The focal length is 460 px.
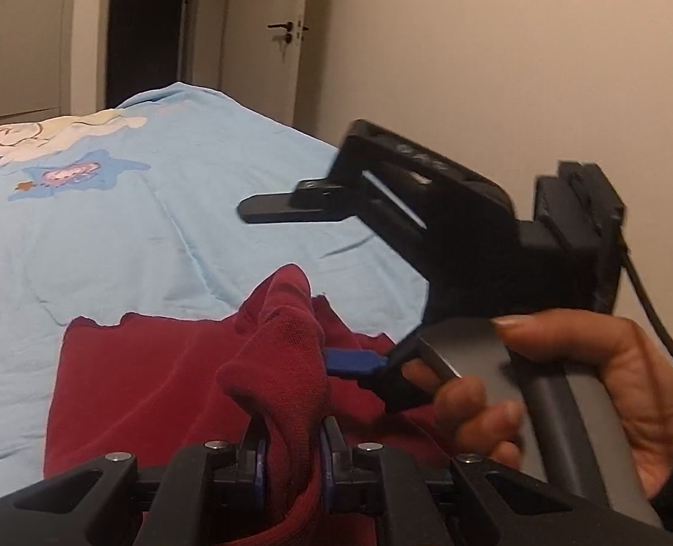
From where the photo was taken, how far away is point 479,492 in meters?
0.080

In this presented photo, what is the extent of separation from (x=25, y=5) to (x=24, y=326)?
276.3 centimetres

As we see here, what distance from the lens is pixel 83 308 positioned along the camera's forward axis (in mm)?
385

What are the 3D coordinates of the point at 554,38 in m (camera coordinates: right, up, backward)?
(0.781, 0.846, -1.341)

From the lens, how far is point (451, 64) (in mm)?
1789

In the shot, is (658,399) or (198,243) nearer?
(658,399)

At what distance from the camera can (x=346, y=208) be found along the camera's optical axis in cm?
20.9

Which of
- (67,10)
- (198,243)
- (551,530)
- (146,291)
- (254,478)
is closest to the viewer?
(551,530)

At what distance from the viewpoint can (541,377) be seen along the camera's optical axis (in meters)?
0.174

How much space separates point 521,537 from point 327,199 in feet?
0.551

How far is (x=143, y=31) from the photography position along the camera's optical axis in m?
3.688

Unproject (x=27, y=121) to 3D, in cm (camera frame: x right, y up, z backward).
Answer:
(-184.8, 99.4, -223.0)

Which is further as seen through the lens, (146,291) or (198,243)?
(198,243)

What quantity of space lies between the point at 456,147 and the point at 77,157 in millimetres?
1489

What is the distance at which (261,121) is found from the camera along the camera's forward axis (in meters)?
1.055

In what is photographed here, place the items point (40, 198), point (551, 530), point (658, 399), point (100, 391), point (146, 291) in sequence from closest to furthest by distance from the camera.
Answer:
point (551, 530) → point (658, 399) → point (100, 391) → point (146, 291) → point (40, 198)

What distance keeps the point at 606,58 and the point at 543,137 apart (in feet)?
1.304

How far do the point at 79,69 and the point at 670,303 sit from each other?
10.330ft

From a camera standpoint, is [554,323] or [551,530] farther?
[554,323]

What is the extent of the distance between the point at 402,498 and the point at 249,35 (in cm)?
287.2

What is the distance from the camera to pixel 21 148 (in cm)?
93.6

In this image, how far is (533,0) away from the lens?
1364 mm

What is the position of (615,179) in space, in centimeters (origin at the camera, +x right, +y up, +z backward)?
(90.9, 32.6, -127.2)
